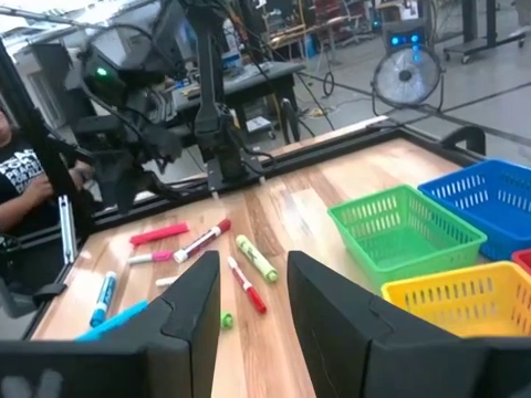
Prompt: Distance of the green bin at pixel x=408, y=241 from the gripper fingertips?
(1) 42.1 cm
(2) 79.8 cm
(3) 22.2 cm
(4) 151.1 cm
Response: 1

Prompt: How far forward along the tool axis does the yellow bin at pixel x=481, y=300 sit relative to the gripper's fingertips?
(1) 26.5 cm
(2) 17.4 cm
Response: 2

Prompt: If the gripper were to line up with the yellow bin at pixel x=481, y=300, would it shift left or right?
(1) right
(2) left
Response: 1

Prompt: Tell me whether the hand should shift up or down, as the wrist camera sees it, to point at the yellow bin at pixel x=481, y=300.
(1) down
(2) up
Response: 1

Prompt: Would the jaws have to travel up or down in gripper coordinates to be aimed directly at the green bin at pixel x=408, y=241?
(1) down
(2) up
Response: 1

